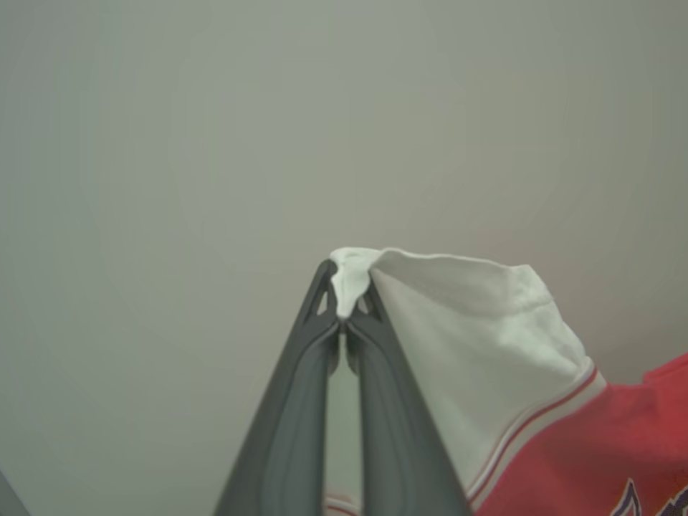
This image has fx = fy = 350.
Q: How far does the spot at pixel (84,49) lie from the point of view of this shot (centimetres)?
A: 26.2 centimetres
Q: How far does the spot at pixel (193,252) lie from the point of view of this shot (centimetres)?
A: 30.2 centimetres
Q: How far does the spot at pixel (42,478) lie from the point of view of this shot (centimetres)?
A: 29.6 centimetres
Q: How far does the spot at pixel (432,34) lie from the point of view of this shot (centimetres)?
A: 31.4 centimetres
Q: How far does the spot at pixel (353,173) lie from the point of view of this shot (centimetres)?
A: 32.9 centimetres
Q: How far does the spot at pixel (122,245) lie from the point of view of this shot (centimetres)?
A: 28.8 centimetres
